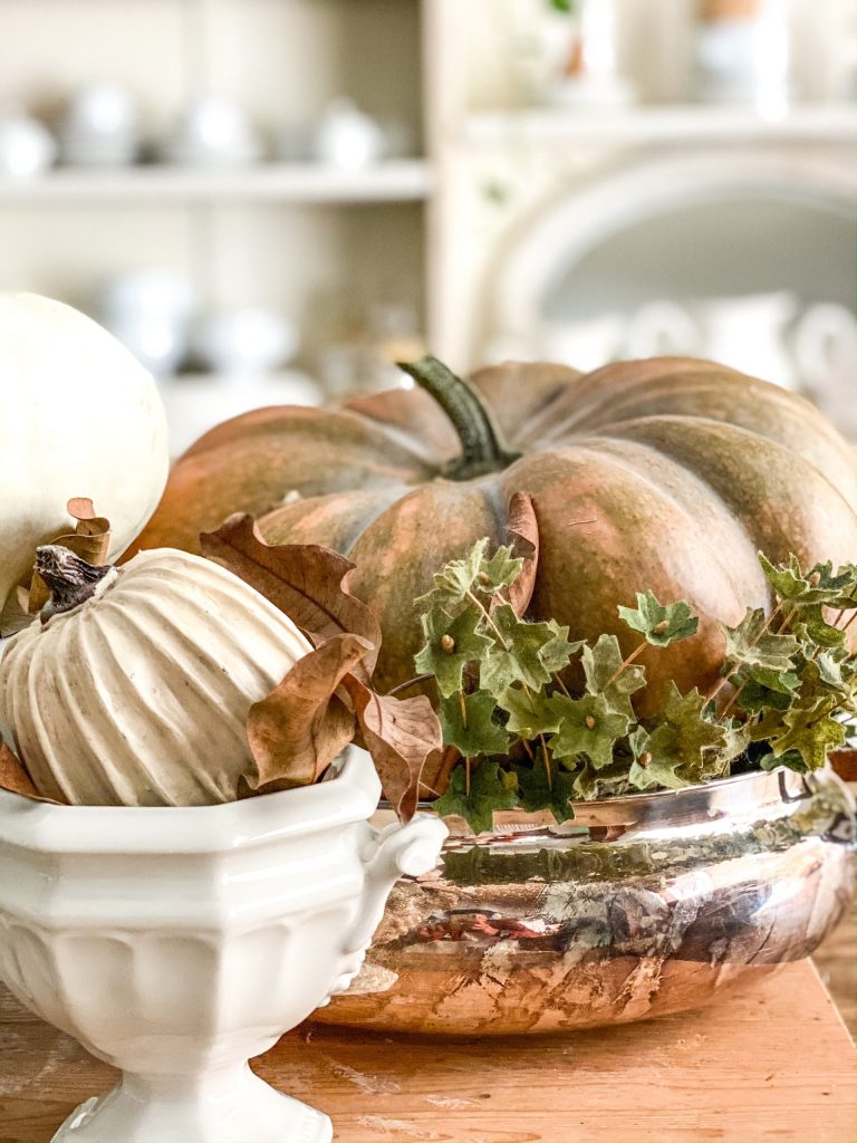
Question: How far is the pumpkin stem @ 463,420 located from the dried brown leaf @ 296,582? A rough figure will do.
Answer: 166 mm

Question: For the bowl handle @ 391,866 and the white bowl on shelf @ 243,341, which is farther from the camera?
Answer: the white bowl on shelf

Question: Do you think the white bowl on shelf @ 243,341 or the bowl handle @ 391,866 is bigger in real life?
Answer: the white bowl on shelf

